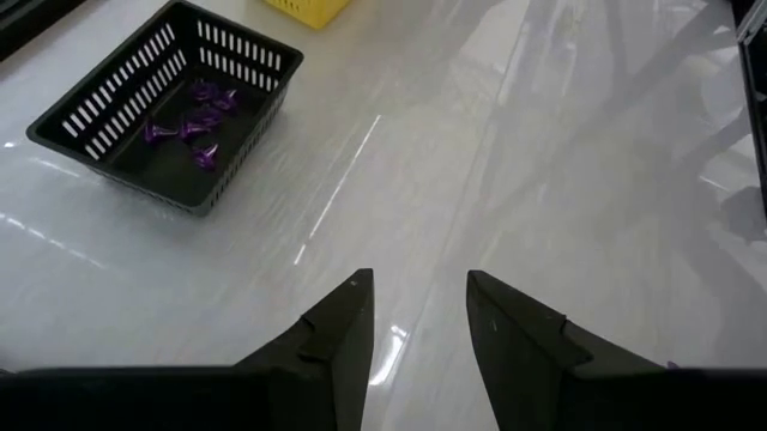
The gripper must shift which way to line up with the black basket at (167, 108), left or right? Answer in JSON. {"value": "left"}
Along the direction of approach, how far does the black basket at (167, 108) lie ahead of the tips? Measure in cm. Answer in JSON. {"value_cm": 22.9}
